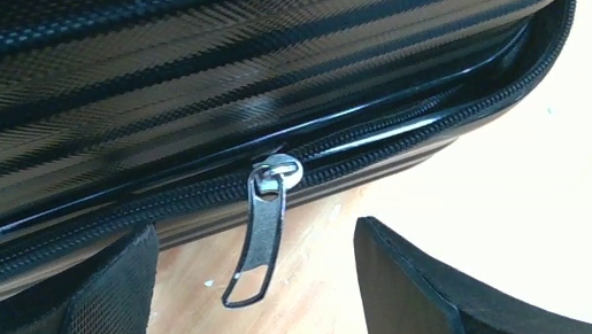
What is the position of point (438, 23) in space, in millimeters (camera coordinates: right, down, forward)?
(33, -34, 119)

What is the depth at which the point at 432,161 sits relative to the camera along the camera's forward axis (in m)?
0.262

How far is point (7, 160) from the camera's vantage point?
3.81 inches

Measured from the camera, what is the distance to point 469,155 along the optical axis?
10.42 inches

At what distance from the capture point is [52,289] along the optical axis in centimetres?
8.4

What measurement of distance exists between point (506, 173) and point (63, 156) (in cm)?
22.5

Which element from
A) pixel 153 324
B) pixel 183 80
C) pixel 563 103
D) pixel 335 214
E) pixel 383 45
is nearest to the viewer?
pixel 183 80

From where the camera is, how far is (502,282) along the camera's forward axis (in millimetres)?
248

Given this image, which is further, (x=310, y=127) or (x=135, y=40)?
(x=310, y=127)

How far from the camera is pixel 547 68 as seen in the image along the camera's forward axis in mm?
173

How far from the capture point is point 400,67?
5.34 inches

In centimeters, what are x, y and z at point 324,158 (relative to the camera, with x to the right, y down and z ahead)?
(0.8, -0.2, 15.2)

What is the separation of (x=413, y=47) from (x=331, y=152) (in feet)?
0.133

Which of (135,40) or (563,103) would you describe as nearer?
(135,40)

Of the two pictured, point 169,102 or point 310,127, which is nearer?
point 169,102

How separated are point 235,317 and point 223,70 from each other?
0.160m

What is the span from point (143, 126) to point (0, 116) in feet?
0.103

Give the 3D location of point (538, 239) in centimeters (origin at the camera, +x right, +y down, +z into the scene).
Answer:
(12.0, 3.6, 25.6)

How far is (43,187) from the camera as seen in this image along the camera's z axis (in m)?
0.115

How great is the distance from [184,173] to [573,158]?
0.721ft

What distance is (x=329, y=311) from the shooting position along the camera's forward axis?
0.235 m

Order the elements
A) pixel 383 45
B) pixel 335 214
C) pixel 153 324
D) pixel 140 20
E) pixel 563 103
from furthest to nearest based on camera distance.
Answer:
1. pixel 563 103
2. pixel 335 214
3. pixel 153 324
4. pixel 383 45
5. pixel 140 20

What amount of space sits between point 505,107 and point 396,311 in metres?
0.092
